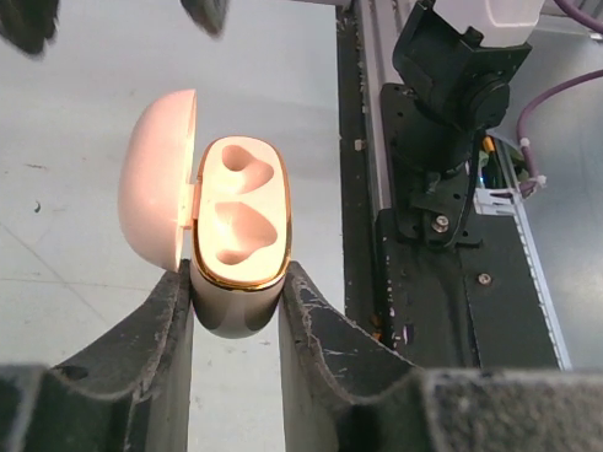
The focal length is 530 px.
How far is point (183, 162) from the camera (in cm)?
11.5
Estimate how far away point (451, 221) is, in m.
0.43
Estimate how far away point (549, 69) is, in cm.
60.6
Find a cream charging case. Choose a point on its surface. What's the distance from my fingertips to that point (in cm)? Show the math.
Where the fingertips would meet: at (241, 270), depth ≈ 14.9 cm
Cream charging case: at (230, 205), depth ≈ 12.5 cm
Ahead = object depth − fingertip depth = 12.5 − 14.9 = -2.4 cm
Right of the fingertips ≈ -0.2 cm
Down from the fingertips ≈ -1.8 cm
Distance = √(ahead² + right² + down²) = √((-2.4)² + (-0.2)² + (-1.8)²) = 3.0 cm
